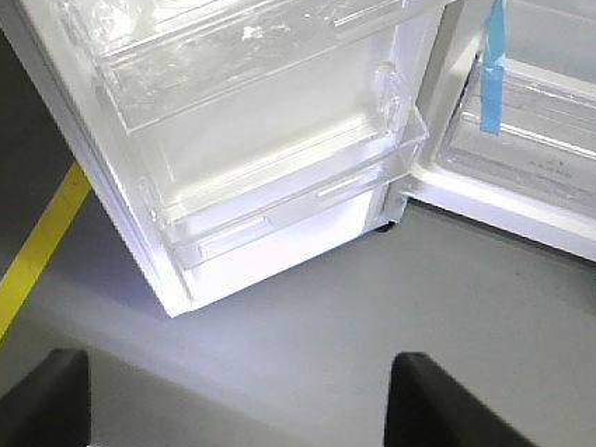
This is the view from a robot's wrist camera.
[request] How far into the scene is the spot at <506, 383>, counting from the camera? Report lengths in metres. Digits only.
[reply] 1.075
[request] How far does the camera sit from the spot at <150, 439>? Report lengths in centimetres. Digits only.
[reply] 104.0
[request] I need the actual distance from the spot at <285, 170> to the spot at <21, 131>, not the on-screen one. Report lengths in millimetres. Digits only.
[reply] 727
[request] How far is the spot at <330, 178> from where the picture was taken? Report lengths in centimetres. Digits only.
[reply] 83.5
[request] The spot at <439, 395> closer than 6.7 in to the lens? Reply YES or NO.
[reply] YES
